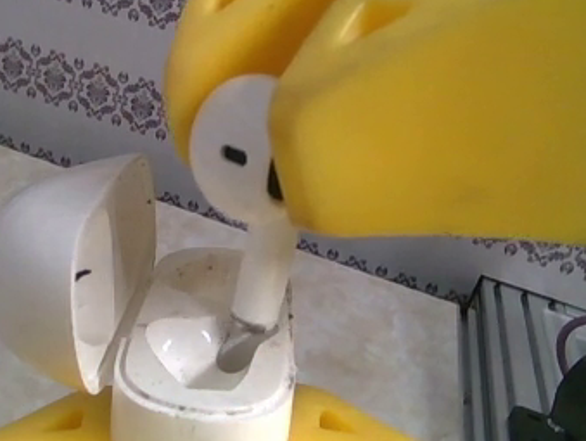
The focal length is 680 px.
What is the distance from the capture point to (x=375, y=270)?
0.83 m

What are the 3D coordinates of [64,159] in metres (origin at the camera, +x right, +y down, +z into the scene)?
(-0.295, -0.078, 0.851)

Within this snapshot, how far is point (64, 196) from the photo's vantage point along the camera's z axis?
0.08 metres

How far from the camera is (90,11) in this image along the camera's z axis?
75.9 centimetres

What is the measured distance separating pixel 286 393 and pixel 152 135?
2.515 ft

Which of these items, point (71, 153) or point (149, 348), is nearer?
point (149, 348)

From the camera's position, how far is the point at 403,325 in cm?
68.4

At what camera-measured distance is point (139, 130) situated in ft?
2.67

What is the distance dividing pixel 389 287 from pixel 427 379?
0.434 feet

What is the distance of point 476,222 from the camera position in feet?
0.23

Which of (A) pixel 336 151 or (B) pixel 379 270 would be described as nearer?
(A) pixel 336 151

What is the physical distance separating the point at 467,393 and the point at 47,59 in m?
0.59

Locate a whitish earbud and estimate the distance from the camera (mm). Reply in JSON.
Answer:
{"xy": [258, 274], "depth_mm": 81}

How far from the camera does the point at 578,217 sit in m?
0.07

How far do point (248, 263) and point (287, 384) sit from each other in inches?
0.57

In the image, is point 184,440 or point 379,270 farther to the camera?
point 379,270

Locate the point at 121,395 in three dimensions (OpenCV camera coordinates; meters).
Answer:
(-0.018, 0.018, 0.070)

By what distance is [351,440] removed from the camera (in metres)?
0.08
